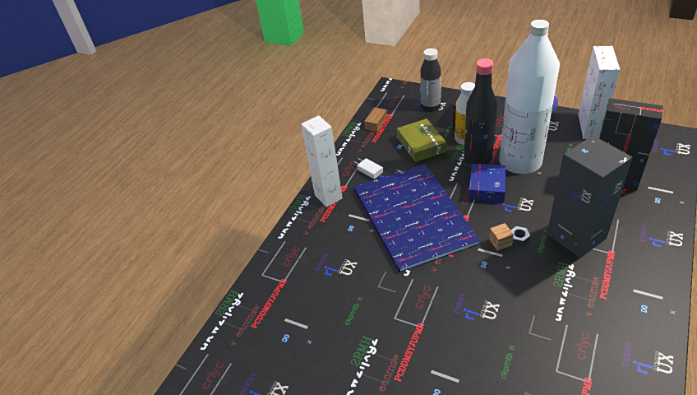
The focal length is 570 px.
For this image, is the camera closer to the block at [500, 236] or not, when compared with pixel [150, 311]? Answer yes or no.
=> Yes.
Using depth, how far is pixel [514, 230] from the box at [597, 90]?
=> Roughly 35.1 cm.
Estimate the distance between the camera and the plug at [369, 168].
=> Roughly 121.6 cm.
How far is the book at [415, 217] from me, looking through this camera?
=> Roughly 110.6 cm.
